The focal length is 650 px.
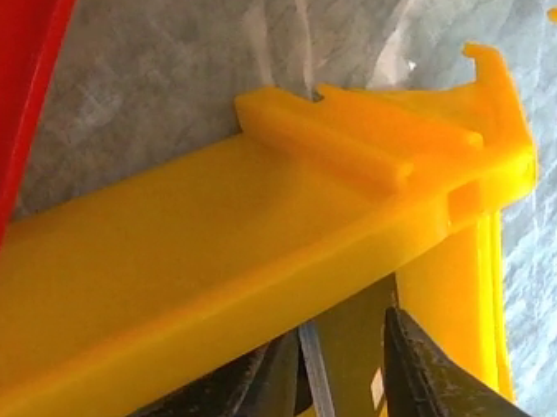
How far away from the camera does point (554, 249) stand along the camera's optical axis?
253 mm

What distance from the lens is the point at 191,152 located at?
6.29 inches

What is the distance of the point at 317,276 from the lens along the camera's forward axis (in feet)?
0.357

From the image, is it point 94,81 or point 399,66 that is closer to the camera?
point 94,81

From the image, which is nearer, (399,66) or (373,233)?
(373,233)

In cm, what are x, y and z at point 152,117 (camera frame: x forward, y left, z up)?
(15.4, 2.9, 2.1)

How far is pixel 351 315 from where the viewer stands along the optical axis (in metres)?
0.150

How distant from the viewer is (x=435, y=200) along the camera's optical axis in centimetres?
11.7

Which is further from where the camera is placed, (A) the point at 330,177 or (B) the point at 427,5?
(B) the point at 427,5

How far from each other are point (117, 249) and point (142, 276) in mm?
13

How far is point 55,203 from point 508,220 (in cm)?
15.7

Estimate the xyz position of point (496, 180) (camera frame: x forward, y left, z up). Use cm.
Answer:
(12.6, -4.4, 0.6)

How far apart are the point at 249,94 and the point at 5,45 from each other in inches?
2.85

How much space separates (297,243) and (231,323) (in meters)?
0.019

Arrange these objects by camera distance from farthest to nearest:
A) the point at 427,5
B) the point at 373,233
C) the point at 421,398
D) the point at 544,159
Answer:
1. the point at 544,159
2. the point at 427,5
3. the point at 373,233
4. the point at 421,398

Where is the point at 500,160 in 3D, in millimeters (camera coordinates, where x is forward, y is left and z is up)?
(127, -45, 10)

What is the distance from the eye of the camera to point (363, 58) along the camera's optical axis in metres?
0.177

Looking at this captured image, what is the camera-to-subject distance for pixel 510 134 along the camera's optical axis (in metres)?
0.136

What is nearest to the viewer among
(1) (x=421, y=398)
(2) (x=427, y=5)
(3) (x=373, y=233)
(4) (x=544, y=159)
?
(1) (x=421, y=398)

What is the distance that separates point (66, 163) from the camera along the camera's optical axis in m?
0.148

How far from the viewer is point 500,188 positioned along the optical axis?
0.127 m

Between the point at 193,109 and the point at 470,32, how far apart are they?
3.54 inches
